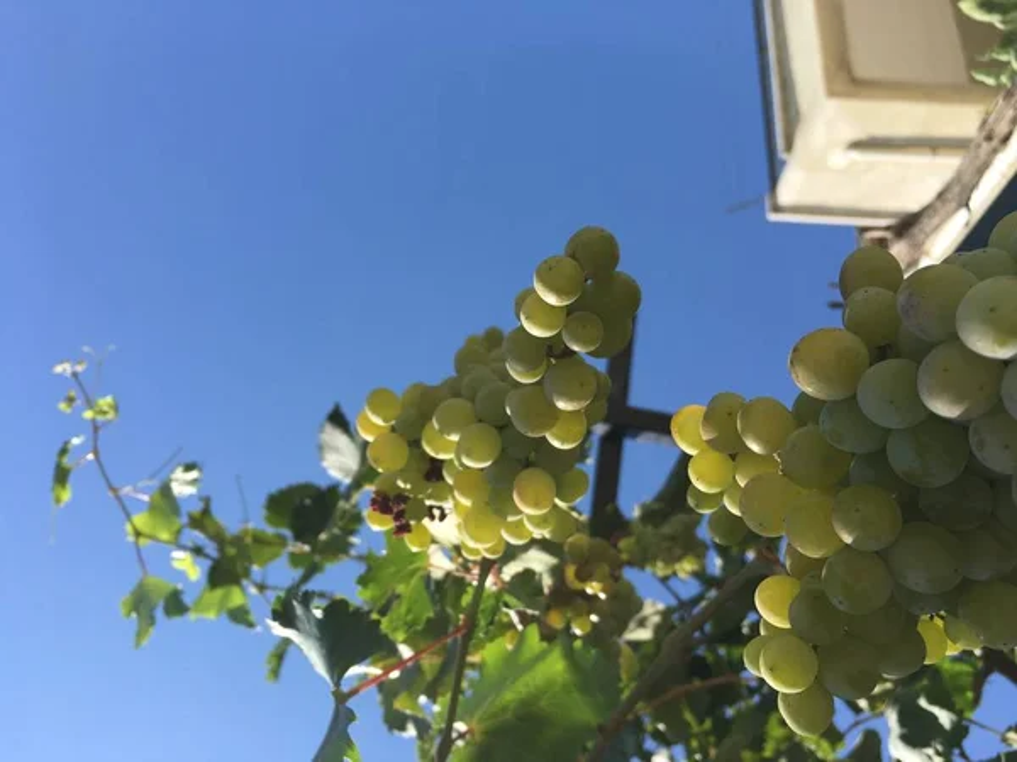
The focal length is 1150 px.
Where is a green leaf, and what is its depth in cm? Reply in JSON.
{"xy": [327, 634], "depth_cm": 42.6}
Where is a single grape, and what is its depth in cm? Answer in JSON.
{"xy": [990, 319], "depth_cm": 25.3}
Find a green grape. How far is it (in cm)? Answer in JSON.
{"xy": [929, 452], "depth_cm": 27.4}
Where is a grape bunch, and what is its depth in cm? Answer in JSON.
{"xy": [505, 414], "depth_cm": 41.3}
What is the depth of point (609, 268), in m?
0.365
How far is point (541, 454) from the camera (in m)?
0.422
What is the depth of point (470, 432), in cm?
41.5
